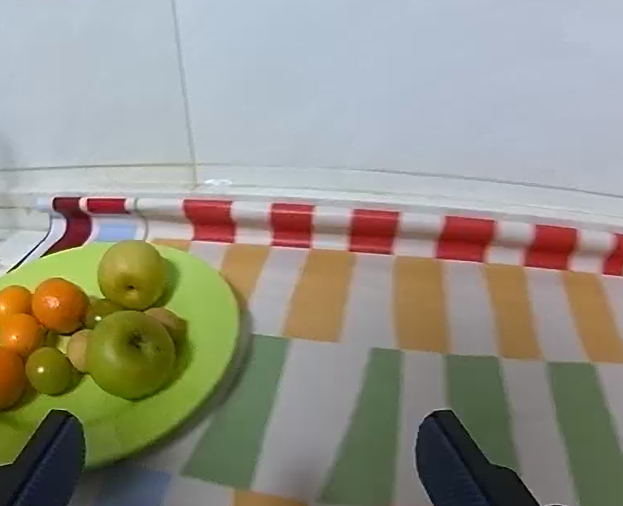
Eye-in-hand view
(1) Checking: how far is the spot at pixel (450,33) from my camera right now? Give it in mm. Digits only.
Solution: 328
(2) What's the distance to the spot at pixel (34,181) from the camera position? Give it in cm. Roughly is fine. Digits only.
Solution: 44
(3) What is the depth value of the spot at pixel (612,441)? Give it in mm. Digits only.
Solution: 239
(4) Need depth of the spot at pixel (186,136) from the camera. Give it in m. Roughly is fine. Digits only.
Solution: 0.40
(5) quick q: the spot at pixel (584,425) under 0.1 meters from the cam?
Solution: Nope
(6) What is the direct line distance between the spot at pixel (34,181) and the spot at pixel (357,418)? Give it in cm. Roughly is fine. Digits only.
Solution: 39
